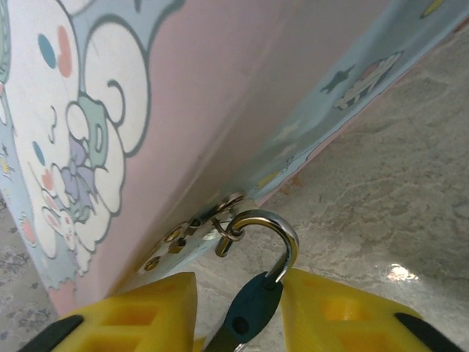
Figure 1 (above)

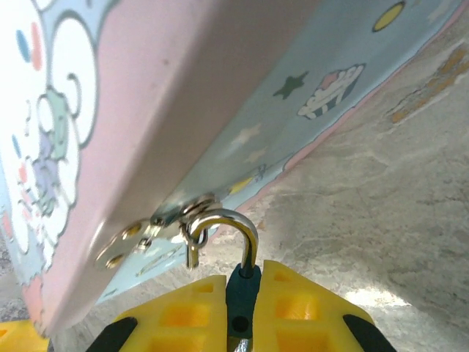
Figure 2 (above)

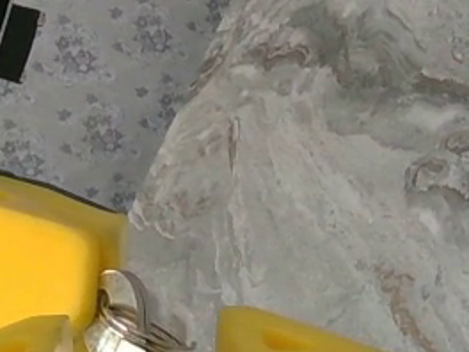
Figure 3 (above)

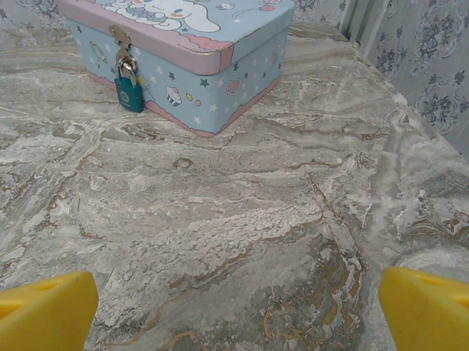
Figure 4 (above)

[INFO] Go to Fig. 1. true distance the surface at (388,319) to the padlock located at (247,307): 39 millimeters.
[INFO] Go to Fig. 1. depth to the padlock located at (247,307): 84 millimeters.
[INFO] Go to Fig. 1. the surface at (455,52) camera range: 73 millimeters.
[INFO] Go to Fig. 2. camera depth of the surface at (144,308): 68 millimeters.
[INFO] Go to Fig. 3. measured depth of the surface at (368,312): 400 millimeters.
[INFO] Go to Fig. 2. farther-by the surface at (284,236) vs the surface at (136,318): 53 millimeters.
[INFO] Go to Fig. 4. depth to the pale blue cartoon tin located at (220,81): 208 millimeters.
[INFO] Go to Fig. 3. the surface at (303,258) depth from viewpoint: 454 millimeters.
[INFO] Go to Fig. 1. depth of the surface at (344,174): 101 millimeters.
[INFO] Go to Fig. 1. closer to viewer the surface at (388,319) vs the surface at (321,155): The surface at (388,319).
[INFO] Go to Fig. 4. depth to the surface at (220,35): 202 millimeters.
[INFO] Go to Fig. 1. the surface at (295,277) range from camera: 83 millimeters.
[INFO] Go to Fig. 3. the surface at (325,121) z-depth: 488 millimeters.
